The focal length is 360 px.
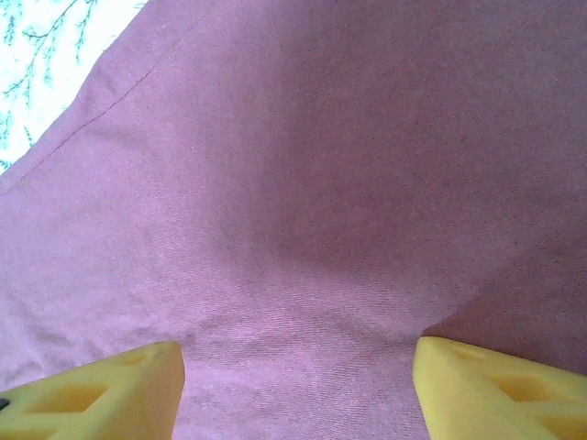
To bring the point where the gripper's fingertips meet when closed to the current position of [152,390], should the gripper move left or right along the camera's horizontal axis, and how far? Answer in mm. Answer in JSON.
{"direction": "left", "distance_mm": 31}

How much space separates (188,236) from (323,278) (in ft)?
0.19

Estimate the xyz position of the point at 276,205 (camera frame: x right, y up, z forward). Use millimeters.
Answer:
(-6, 4, 115)

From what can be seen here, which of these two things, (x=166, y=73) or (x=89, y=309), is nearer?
(x=166, y=73)

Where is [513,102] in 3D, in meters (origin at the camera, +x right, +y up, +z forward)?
(0.050, 0.027, 0.081)

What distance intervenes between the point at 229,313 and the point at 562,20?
0.12 meters

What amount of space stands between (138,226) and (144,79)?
0.06 metres

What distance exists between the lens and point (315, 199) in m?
0.11

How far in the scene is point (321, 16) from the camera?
104mm

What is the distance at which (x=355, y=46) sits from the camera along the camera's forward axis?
0.327 ft

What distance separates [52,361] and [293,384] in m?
0.16

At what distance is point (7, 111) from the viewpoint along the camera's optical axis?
0.21 meters

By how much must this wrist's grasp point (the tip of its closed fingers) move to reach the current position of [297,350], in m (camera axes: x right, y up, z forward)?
(-0.001, -0.006, 0.020)

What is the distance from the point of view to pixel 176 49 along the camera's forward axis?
5.34 inches

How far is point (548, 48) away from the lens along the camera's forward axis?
0.253 feet

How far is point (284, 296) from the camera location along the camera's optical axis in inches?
4.53

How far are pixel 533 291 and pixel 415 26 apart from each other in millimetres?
71

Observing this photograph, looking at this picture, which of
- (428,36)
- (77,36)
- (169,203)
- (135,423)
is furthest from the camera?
(77,36)

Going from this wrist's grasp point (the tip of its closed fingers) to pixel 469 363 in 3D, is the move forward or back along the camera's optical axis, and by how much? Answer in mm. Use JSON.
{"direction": "back", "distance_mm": 19}

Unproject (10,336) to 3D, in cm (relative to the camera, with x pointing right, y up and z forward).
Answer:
(-17.9, -7.3, 22.1)

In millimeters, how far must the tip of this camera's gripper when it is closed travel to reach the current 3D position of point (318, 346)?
18

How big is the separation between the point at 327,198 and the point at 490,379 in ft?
0.20

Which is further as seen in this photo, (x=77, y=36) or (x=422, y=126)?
(x=77, y=36)

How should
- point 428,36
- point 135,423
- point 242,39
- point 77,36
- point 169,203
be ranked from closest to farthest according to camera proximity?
1. point 135,423
2. point 428,36
3. point 242,39
4. point 169,203
5. point 77,36

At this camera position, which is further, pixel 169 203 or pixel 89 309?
pixel 89 309

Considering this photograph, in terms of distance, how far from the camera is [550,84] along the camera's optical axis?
0.08 m

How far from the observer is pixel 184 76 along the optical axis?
13.4 cm
